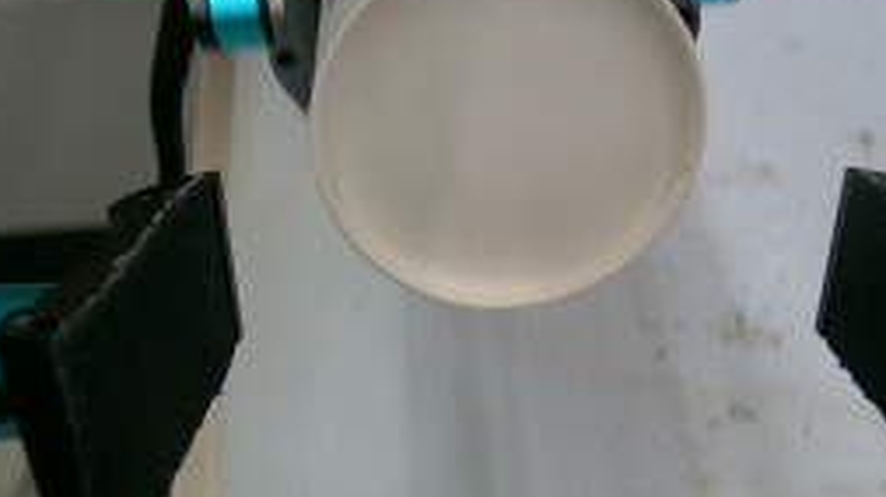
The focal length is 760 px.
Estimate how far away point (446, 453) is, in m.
0.23
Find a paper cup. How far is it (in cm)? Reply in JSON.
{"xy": [509, 113], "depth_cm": 10.3}
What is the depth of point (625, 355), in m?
0.25
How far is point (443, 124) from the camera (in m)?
0.10
